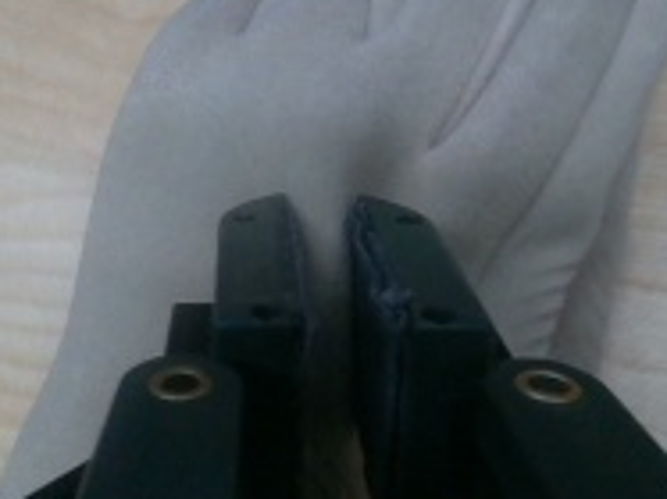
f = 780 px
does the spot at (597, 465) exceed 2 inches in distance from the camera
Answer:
yes
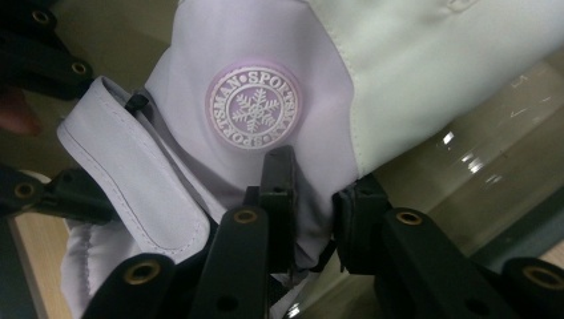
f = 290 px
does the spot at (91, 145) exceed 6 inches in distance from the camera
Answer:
no
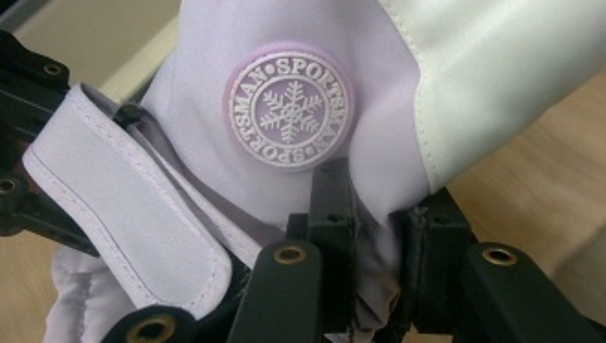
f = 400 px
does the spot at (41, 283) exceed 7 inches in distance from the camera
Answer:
yes
